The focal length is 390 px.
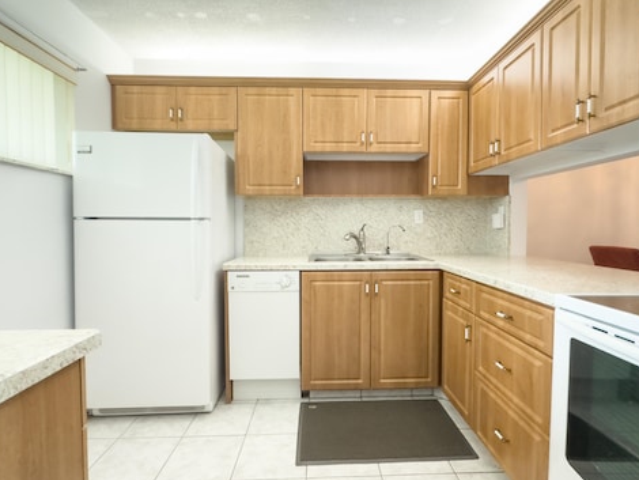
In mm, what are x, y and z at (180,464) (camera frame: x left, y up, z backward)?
(676, -1095, -1914)

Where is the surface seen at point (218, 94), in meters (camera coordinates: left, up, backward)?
(0.71, 1.02, -2.73)

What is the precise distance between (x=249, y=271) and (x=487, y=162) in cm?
170

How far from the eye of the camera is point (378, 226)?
3.13 meters

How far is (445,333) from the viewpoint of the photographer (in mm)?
2425

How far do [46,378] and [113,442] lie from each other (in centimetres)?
174

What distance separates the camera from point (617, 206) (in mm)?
4631

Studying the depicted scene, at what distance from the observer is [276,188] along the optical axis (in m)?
2.76

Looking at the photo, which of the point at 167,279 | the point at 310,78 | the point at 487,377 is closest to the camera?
the point at 487,377

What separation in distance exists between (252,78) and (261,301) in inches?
60.6

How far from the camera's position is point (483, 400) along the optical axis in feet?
6.11

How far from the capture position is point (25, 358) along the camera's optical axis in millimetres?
682

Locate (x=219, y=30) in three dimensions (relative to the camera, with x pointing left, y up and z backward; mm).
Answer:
(667, 1408, -2610)

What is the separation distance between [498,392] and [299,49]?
260 cm

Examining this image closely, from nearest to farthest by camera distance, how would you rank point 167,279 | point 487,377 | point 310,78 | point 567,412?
1. point 567,412
2. point 487,377
3. point 167,279
4. point 310,78

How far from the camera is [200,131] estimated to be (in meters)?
2.79

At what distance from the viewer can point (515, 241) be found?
9.28 feet

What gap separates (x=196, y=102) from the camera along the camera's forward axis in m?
2.74

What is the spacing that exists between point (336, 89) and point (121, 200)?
159cm

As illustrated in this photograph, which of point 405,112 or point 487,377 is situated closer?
point 487,377

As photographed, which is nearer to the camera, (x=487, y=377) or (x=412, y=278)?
(x=487, y=377)

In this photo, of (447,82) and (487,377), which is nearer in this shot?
(487,377)

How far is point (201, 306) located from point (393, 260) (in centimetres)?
134
